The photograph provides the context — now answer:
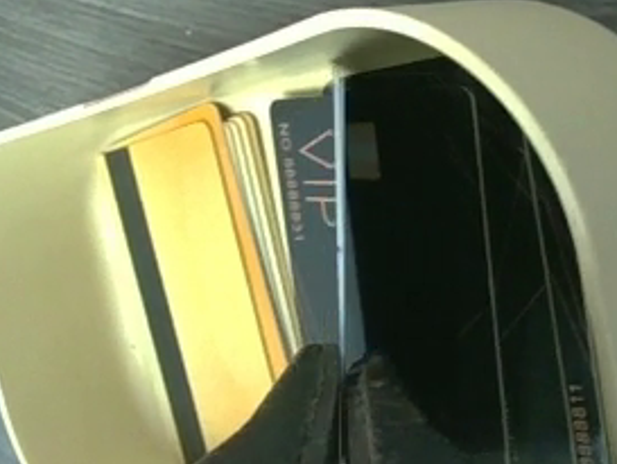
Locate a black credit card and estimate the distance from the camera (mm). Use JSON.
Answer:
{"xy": [473, 284], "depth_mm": 155}

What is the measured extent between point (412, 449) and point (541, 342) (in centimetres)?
6.2

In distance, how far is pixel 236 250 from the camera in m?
0.220

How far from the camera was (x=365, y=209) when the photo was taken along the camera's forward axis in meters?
0.155

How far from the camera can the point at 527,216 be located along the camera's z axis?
0.157 metres

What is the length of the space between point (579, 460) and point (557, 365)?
1.6 cm

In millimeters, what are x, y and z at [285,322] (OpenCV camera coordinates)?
(-4, 20, 214)

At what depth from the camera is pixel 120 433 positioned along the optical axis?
0.865 ft

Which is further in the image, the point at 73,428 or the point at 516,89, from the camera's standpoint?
the point at 73,428

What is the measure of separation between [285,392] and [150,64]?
14.8 cm

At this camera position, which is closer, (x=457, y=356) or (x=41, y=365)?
(x=457, y=356)

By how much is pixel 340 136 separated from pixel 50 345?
13.5cm

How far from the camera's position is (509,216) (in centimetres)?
15.7

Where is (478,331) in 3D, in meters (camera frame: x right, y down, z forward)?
(0.027, 0.016, 0.155)

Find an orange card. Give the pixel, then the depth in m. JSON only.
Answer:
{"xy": [202, 261], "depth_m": 0.232}

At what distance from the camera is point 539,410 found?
0.506ft

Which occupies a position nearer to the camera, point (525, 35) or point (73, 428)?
point (525, 35)

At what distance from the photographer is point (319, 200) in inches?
7.34

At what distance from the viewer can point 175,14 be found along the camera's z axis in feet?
0.775
